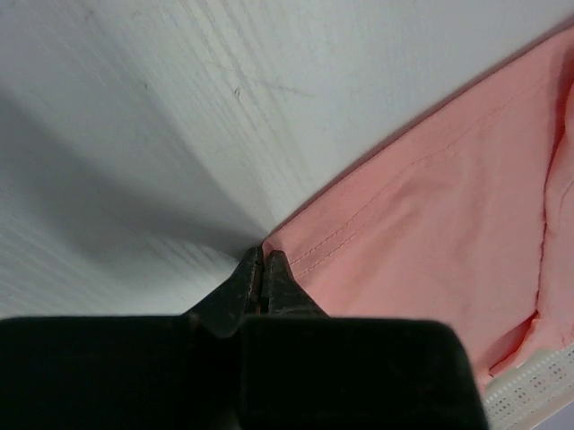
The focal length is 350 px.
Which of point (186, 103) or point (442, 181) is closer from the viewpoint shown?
point (186, 103)

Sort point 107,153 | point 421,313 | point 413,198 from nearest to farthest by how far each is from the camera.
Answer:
point 107,153 → point 413,198 → point 421,313

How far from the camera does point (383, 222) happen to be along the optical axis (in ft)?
0.556

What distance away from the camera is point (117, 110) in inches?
3.68

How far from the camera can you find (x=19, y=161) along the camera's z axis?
0.300 ft

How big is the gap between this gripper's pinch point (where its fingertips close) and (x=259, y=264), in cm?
2.2

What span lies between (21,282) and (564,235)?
0.338 metres

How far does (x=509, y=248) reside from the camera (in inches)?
9.90

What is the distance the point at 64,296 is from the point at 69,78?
78 mm

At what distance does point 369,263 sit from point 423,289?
2.81 inches

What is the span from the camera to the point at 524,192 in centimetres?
21.2

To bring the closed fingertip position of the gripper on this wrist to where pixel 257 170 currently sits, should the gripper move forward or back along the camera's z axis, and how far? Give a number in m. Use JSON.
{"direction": "back", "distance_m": 0.025}

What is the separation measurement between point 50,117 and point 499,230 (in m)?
0.247

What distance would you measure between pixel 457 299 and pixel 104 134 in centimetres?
26.5

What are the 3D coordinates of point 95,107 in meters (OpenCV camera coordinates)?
(-0.048, -0.029, 0.091)

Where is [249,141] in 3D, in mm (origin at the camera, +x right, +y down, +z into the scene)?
(-10, -25, 116)

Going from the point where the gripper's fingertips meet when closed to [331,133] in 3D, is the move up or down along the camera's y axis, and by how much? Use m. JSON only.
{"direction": "up", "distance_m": 0.048}

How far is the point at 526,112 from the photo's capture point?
167 mm

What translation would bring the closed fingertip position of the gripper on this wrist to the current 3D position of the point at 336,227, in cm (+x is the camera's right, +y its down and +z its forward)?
(3.1, -1.3, 0.9)

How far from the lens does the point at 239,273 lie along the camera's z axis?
0.113 m

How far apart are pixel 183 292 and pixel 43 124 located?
0.275 ft

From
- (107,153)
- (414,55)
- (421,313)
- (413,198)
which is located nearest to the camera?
(107,153)

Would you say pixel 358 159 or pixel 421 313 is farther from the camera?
pixel 421 313

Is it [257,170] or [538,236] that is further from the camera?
[538,236]

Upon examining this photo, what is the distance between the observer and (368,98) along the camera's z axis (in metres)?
0.125

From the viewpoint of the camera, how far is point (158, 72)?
92mm

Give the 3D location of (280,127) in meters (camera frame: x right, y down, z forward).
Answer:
(0.000, -0.030, 0.118)
